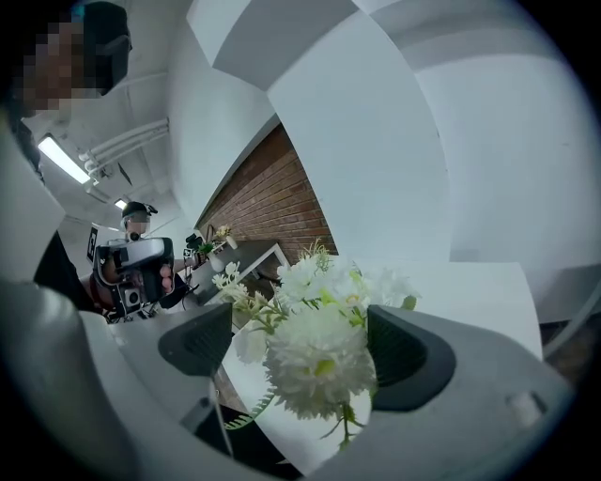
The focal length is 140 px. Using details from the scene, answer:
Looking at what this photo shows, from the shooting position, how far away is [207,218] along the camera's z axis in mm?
2495

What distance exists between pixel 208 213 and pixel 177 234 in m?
2.928

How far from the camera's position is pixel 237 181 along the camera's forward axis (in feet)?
3.693

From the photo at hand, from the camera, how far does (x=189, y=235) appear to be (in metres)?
4.122

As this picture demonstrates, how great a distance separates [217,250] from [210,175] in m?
1.684

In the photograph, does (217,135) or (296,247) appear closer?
(217,135)

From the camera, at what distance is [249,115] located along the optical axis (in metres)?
0.515

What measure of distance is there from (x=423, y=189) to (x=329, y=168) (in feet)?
0.904

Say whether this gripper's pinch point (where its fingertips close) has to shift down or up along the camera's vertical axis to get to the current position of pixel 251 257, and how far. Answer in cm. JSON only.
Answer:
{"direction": "down", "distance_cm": 12.2}

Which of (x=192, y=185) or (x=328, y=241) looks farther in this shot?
(x=192, y=185)

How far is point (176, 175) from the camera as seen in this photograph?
2.033 metres

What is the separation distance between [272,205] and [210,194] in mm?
848

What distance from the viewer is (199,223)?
3.142 metres

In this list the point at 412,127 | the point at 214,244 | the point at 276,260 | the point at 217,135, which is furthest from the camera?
the point at 214,244

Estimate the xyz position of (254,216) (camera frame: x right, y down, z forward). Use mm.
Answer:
(-411, -193, 1270)

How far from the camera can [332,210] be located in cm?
49.9

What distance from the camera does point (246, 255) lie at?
49.84 inches

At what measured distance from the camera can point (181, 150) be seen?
49.58 inches

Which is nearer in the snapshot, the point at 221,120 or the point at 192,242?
the point at 221,120

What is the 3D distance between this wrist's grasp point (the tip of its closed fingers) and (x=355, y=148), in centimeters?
40.0

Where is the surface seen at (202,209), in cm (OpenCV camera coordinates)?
(-146.7, -42.9, 187.7)

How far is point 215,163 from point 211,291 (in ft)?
3.196

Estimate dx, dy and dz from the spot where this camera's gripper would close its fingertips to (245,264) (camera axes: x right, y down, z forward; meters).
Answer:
(-0.426, 0.166, 0.981)

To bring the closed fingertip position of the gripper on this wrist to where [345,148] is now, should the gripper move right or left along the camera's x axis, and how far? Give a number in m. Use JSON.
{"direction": "right", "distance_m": 0.135}

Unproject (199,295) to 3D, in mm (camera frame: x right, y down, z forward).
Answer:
(-789, 462, 938)

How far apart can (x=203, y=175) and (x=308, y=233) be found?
1.218 meters

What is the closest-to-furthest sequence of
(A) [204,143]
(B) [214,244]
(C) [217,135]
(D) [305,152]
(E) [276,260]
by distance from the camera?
(D) [305,152] → (C) [217,135] → (A) [204,143] → (E) [276,260] → (B) [214,244]
